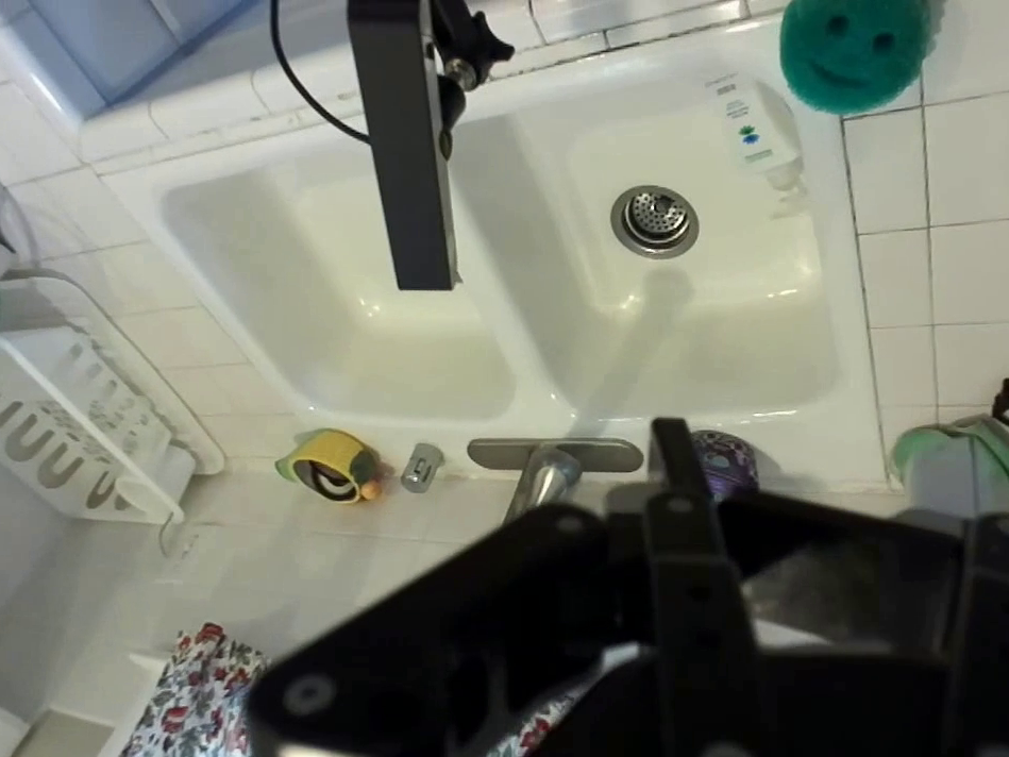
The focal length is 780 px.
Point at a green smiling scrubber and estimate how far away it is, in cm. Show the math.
Pixel: (852, 47)
Edges: (779, 57), (924, 57)
Span in the image = 924 - 779 = 145 px
Actual span: about 9.5 cm
Depth = focal length * actual span / span in the image = 780 * 9.5 / 145 = 51.1 cm
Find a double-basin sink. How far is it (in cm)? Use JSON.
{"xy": [761, 352], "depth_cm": 96.1}
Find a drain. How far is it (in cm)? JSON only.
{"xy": [657, 221], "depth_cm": 100.4}
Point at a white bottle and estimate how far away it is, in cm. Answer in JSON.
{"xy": [757, 128], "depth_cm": 79.8}
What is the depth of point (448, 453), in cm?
116.1
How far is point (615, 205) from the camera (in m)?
1.000
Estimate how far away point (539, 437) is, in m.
1.069
